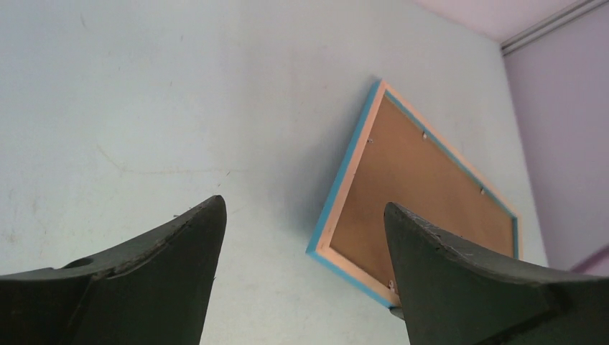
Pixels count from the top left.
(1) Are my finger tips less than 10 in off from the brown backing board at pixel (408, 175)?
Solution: no
